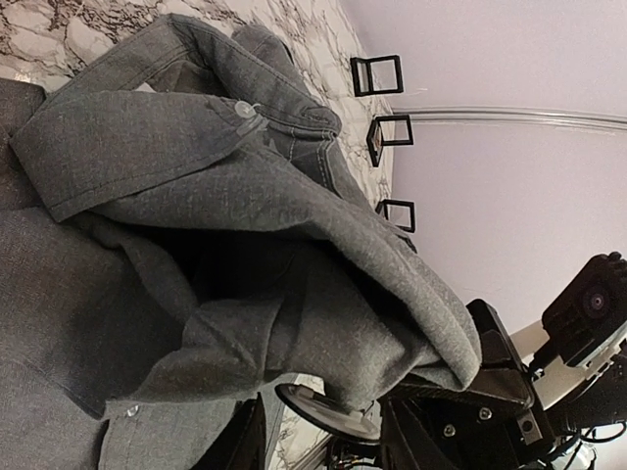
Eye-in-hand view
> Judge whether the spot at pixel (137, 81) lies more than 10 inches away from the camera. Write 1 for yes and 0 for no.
0
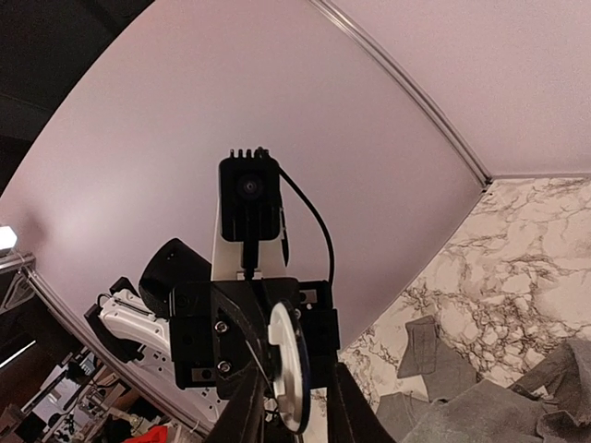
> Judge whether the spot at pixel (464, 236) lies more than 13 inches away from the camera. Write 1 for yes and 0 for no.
1
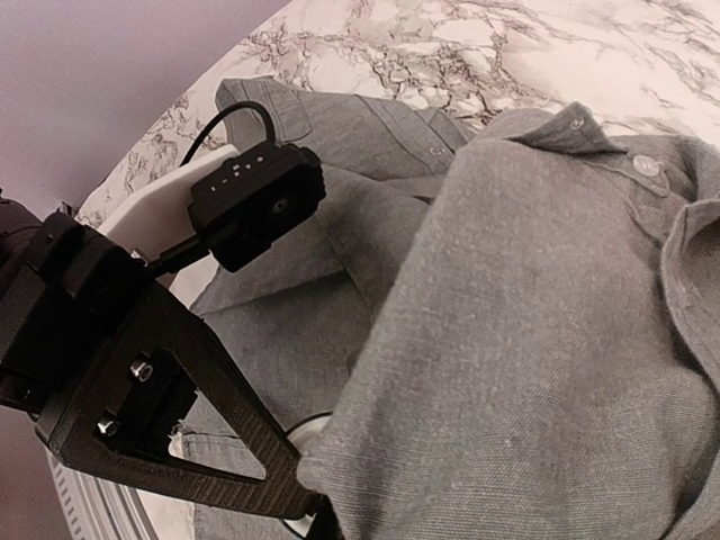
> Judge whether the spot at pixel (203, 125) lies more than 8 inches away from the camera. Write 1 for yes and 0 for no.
1
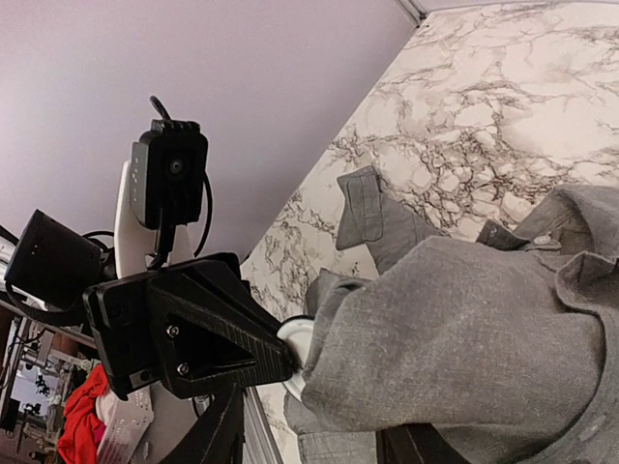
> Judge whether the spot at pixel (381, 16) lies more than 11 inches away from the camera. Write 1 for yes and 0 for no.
1
